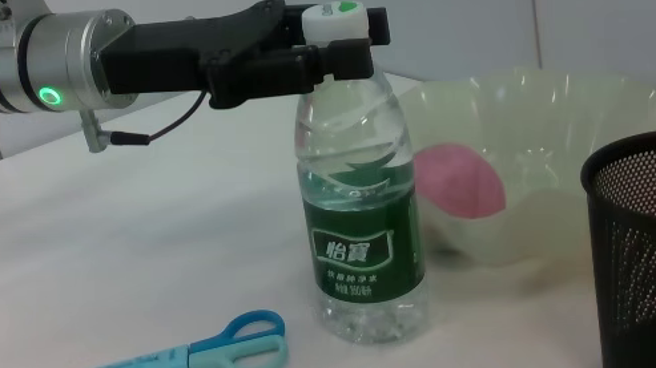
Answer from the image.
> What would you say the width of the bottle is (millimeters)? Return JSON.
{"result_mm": 54}
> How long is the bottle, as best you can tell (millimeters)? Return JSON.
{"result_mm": 138}
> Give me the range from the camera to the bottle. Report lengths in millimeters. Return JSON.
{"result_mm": 393}
